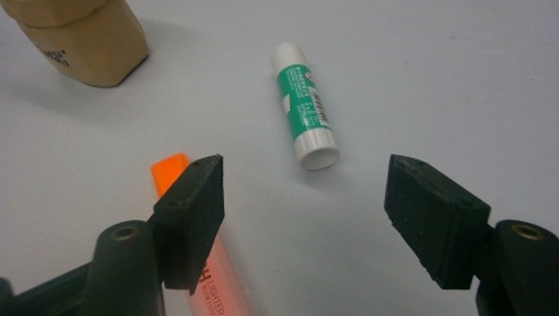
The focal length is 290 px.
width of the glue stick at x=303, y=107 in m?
0.02 meters.

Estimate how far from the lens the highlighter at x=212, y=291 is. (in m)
0.13 meters.

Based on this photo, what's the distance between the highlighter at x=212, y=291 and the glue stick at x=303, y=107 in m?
0.11 meters.

